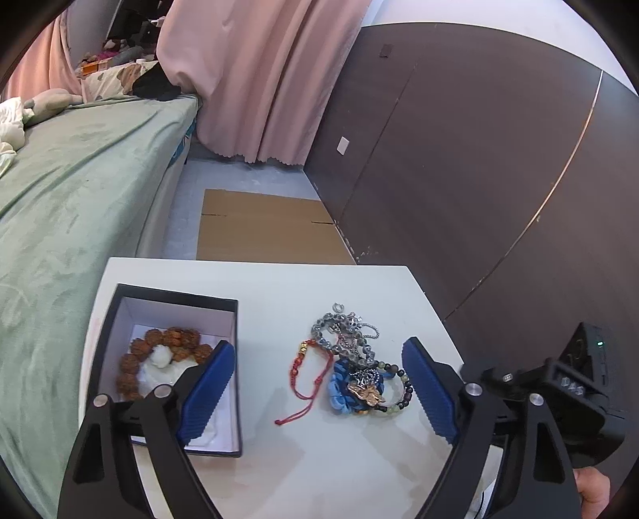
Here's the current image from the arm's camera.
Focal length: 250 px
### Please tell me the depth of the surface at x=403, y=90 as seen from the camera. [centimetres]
~77.5 cm

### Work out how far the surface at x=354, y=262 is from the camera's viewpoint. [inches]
~44.1 in

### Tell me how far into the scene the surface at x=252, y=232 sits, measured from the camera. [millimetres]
~1032 mm

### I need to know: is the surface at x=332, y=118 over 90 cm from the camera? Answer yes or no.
Yes

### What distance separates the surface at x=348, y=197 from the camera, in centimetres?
~118.0 cm

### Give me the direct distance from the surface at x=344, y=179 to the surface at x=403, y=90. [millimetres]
~564 mm

